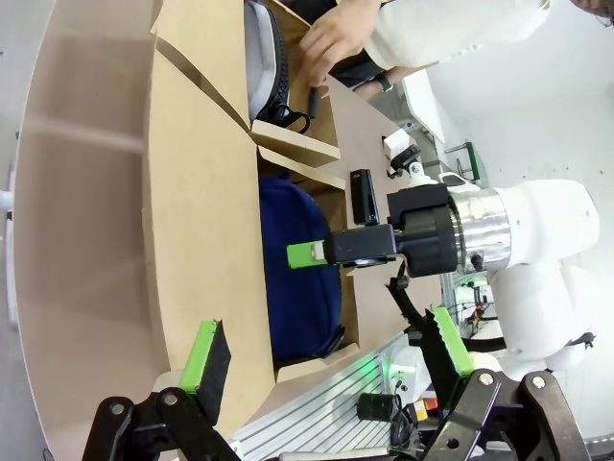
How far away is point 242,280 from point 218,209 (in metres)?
0.062

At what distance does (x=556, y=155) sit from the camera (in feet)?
8.487

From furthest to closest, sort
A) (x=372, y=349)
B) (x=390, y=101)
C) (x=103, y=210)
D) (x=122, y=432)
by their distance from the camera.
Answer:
1. (x=390, y=101)
2. (x=372, y=349)
3. (x=103, y=210)
4. (x=122, y=432)

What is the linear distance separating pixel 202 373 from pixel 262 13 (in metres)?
0.440

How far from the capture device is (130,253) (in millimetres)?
309

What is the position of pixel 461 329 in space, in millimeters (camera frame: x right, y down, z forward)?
(948, 575, 1942)

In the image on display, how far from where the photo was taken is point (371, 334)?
0.689 m

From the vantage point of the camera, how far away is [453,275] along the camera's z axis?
206.4 cm

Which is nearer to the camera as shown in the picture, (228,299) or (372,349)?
(228,299)

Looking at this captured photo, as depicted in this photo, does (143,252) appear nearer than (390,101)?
Yes

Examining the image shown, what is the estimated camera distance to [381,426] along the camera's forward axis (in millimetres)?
948

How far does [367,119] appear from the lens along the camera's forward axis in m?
0.852

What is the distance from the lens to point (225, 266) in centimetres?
24.9

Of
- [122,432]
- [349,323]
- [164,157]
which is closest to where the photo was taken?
[122,432]

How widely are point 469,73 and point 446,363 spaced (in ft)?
9.587

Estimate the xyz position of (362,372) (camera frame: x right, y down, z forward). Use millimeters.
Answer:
(151, 376, 904)

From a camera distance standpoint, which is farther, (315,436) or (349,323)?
(315,436)

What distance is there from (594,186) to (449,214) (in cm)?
328.4

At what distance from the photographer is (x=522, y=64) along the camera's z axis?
2167 mm

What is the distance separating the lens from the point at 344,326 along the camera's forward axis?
47.7cm

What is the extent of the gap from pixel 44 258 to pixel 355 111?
729 millimetres

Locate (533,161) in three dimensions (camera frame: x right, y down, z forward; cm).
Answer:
(212.0, -69.7, 272.5)

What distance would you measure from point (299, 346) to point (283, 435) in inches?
13.62
